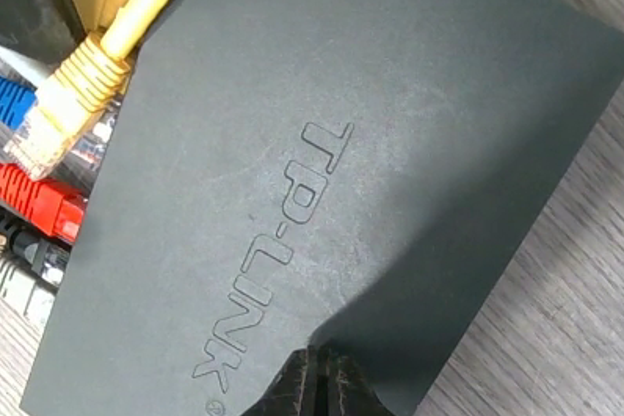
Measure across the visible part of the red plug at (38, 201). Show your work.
True span ≈ 1.3 cm
Opposite edges: (31, 221), (47, 180)
Span in pixels = √((47 − 31)² + (221 − 180)²) = 44 px
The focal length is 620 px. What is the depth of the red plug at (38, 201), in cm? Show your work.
Depth = focal length × true span ÷ span in pixels = 620 × 1.3 ÷ 44 = 18.3 cm
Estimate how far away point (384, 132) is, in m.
0.134
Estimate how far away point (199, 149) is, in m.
0.146
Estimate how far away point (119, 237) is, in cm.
15.7
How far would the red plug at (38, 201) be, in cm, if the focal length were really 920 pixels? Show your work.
Depth = focal length × true span ÷ span in pixels = 920 × 1.3 ÷ 44 = 27.2 cm
